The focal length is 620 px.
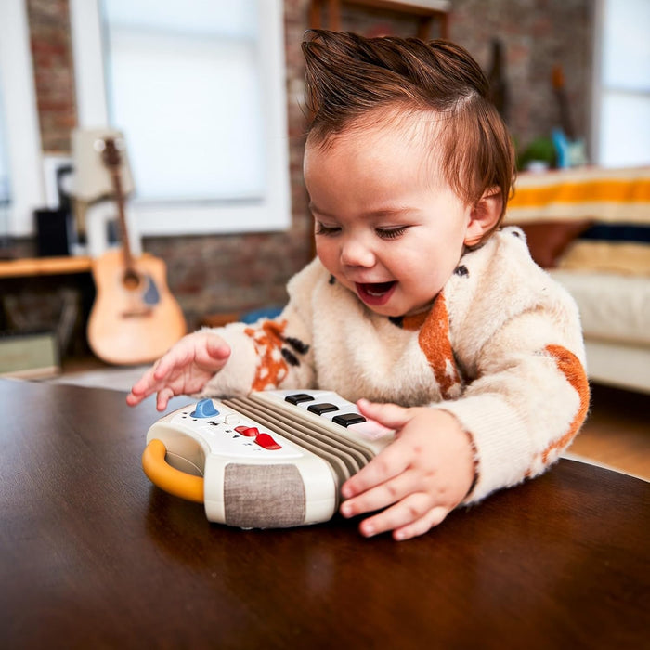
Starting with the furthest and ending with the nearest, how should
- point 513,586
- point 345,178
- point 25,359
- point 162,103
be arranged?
1. point 162,103
2. point 25,359
3. point 345,178
4. point 513,586

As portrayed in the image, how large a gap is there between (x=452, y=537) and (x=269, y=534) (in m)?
0.12

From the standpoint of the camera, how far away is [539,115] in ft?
14.9

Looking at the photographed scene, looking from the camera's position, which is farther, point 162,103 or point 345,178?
point 162,103

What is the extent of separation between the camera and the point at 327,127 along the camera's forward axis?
0.62m

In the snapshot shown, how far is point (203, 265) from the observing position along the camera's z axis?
3.32 metres

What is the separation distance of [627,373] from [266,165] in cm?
225

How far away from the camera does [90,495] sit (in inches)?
19.7

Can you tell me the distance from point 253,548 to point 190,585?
0.05m

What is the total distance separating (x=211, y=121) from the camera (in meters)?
3.25

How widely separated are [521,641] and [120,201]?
263 cm

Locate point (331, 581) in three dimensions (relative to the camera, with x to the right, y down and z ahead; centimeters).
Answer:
(0, 15, 36)

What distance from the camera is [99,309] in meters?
2.65

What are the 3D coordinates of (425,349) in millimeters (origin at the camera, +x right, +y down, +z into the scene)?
(112, 27, 694)

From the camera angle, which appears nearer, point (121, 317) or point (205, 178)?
point (121, 317)

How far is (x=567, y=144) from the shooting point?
3.83m

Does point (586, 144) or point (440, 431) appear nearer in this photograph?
point (440, 431)

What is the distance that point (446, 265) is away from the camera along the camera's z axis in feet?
2.22

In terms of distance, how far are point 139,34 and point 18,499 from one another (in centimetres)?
301

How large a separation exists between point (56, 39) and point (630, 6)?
13.4 ft

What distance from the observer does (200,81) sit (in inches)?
126

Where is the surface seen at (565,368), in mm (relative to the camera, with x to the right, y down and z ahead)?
(214, 38, 556)

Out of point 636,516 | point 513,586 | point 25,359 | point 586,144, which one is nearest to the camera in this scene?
point 513,586
